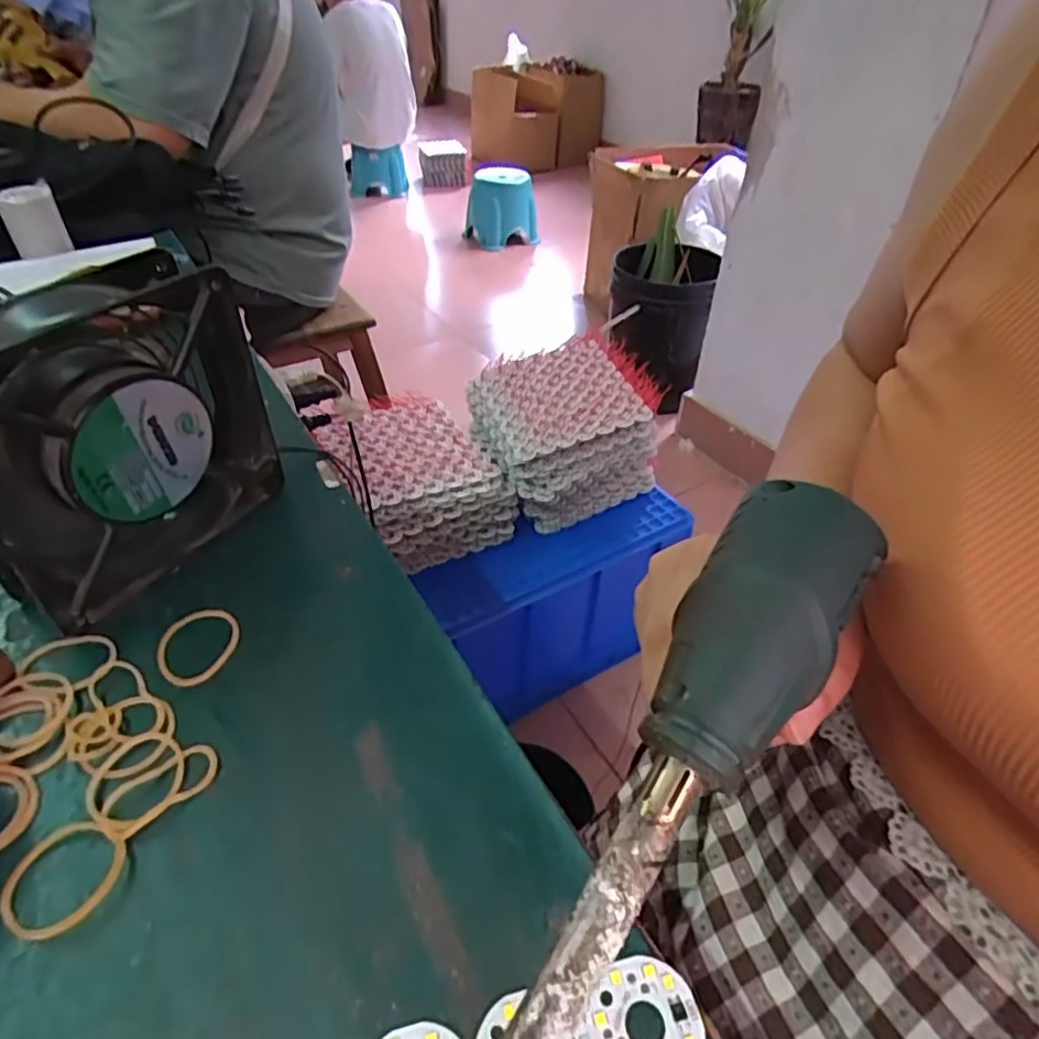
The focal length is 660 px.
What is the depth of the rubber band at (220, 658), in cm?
27.0
